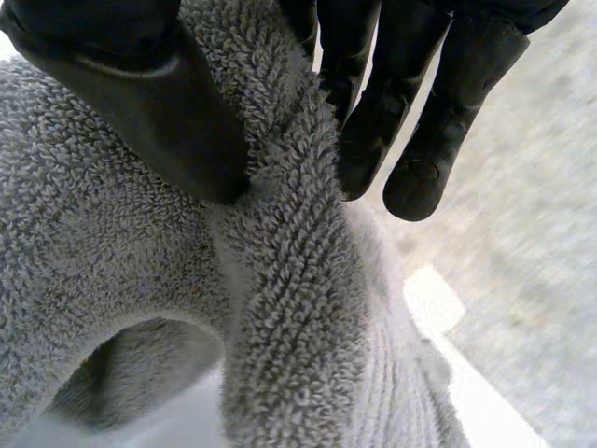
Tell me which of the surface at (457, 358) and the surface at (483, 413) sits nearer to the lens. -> The surface at (483, 413) is closer to the camera.
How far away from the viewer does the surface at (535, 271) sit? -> It's roughly 0.55 m from the lens.
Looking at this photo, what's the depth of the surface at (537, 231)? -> I'd estimate 0.55 m.
